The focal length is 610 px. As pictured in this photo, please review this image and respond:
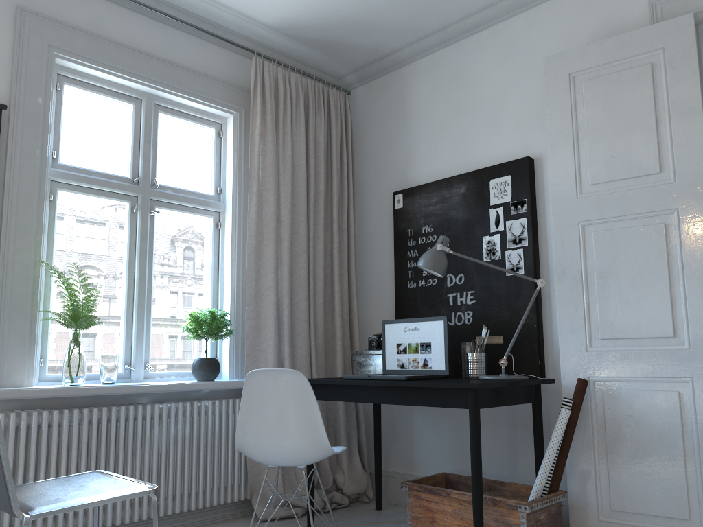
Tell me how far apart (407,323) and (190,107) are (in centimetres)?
180

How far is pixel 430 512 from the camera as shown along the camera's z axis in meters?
2.77

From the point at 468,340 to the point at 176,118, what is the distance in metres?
2.11

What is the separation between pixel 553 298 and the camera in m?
3.08

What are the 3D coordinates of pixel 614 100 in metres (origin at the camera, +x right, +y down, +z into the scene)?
(1.22, -0.81, 2.82)

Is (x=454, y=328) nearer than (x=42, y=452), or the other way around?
(x=42, y=452)

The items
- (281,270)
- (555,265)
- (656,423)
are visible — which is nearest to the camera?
(656,423)

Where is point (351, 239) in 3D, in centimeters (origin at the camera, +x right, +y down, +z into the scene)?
(0, -23, 395)

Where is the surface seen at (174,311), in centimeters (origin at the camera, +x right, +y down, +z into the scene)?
(-100, 21, 343)

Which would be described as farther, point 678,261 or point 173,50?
point 173,50

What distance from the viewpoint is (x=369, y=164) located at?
4.11 metres

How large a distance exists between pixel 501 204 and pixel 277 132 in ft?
4.60

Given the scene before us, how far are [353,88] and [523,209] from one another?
5.62 ft

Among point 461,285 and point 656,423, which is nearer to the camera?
point 656,423

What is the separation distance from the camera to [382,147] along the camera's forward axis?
404 centimetres

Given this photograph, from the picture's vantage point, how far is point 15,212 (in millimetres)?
2764

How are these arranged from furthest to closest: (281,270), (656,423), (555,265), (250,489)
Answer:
(281,270) → (250,489) → (555,265) → (656,423)

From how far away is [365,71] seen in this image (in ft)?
13.4

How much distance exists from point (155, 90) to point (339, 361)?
187cm

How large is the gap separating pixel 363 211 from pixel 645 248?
1.91m

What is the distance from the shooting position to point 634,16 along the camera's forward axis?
2918 millimetres

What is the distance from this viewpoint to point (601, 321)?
108 inches

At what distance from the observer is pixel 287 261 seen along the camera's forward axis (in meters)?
3.51
